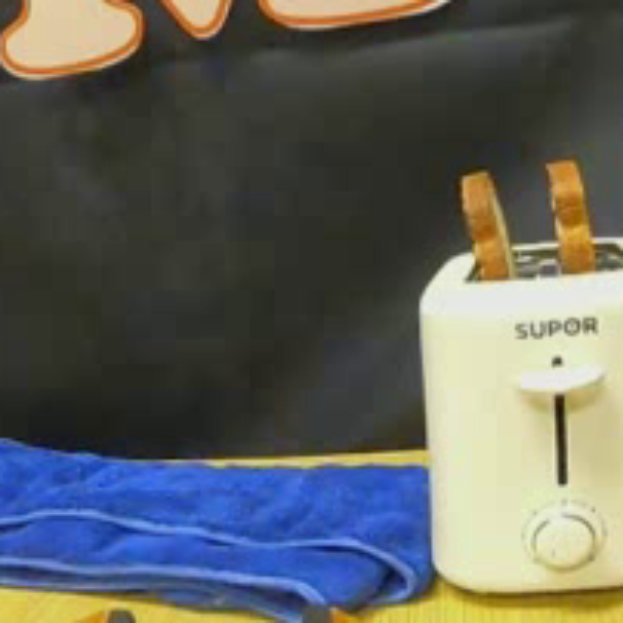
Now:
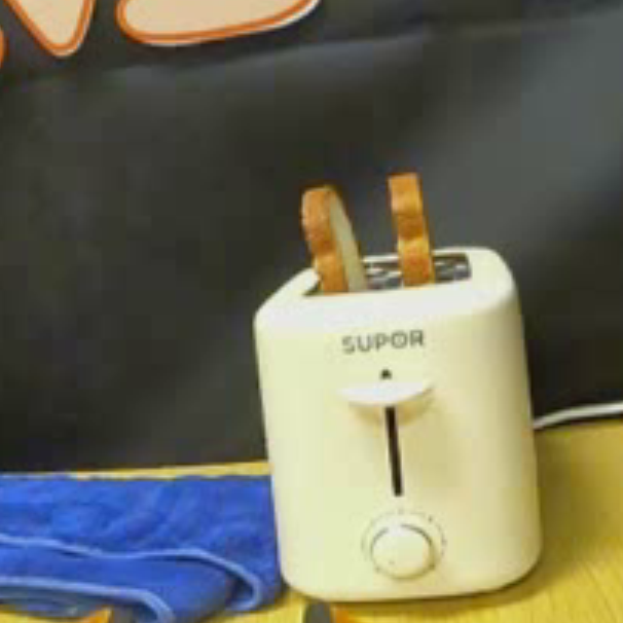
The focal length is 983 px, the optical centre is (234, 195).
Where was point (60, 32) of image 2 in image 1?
[200, 14]
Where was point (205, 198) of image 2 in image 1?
[346, 184]
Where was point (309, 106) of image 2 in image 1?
[455, 92]
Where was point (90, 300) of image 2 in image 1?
[227, 286]
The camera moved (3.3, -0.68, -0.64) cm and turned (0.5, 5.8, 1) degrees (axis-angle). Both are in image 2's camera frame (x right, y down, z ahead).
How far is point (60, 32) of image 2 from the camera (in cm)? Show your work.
Same point in image 1: (200, 14)
Lens distortion: too large to triangulate
Depth: about 77.5 cm
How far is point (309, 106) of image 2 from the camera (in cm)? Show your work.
Same point in image 1: (455, 92)
Lens distortion: too large to triangulate
Depth: about 74.8 cm
